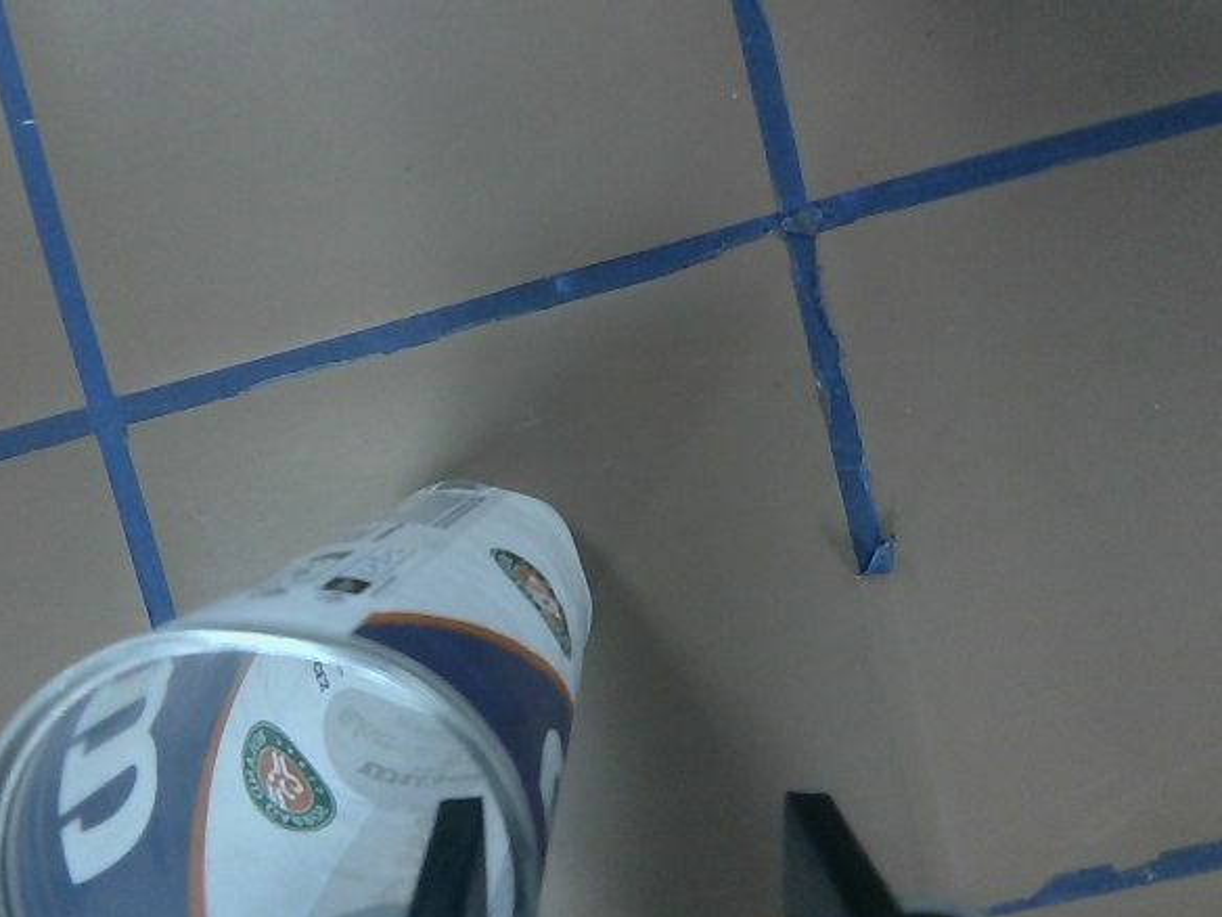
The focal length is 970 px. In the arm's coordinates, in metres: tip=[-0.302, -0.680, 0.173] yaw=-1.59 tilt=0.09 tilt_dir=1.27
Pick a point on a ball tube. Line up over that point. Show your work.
Ball tube: at (409, 627)
Going straight down, the gripper lands at: (639, 632)
Offset right in the image ≈ -0.042 m
Offset up in the image ≈ 0.034 m
Image right, in the arm's axes = (cos(yaw), sin(yaw)) = (cos(-1.59), sin(-1.59)) = (-0.019, -1.000)
Image up, in the arm's axes = (-sin(yaw), cos(yaw)) = (1.000, -0.019)
Move = offset right × image right + offset up × image up = -0.042 × (-0.019, -1.000) + 0.034 × (1.000, -0.019) = (0.035, 0.041) m
New position = tip + move = (-0.302, -0.680) + (0.035, 0.041) = (-0.267, -0.639) m
Distance to move = √(0.035² + 0.041²) = 0.054 m
Lined up to begin with (within 0.02 m)? 0.054 ≥ 0.02, so no
